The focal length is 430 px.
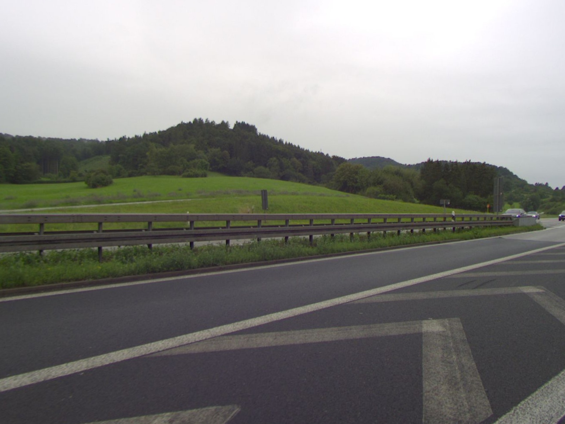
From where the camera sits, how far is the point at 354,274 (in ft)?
32.8

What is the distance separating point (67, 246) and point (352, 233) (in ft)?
37.9

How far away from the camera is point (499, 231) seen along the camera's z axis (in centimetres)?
2763

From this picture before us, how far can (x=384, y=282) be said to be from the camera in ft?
29.6

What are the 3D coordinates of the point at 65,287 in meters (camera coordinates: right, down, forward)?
(-4.16, 1.40, 8.00)

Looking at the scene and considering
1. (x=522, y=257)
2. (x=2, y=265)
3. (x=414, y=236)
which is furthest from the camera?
(x=414, y=236)

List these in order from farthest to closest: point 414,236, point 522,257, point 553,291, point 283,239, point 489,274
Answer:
point 414,236 → point 283,239 → point 522,257 → point 489,274 → point 553,291

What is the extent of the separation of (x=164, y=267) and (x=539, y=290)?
7.64 metres

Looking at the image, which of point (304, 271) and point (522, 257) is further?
point (522, 257)

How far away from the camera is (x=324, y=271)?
10.2 metres

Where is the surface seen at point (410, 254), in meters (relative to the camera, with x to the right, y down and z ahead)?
(4.27, 1.35, 14.64)

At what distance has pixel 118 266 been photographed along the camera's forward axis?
367 inches

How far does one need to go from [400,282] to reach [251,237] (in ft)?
17.0

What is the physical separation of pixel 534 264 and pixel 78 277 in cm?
1174

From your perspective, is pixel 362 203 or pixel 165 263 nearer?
pixel 165 263

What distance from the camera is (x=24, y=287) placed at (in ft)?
24.7

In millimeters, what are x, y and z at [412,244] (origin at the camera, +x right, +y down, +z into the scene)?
(5472, 1301, 18555)

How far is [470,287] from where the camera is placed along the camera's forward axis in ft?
27.8

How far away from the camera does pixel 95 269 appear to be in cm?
870

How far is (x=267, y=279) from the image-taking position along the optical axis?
355 inches

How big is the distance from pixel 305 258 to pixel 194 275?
4.69m

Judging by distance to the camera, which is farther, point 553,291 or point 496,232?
point 496,232

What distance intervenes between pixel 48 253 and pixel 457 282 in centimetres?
923
